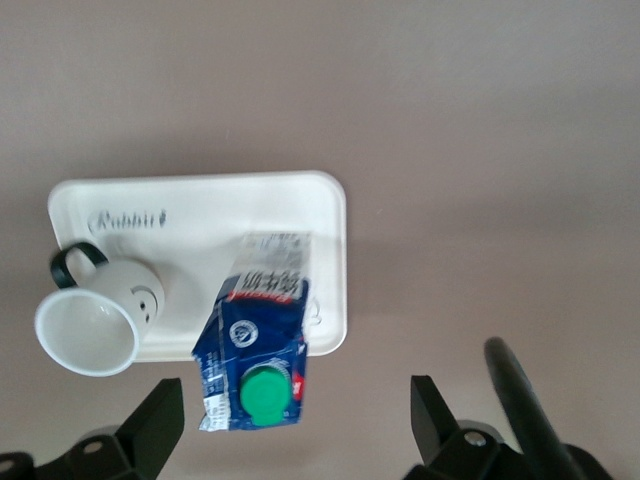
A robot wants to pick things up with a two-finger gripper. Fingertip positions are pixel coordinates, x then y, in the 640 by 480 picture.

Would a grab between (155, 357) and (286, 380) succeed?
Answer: No

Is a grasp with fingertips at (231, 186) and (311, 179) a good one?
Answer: No

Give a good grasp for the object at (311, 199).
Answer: [[191, 391], [321, 387]]

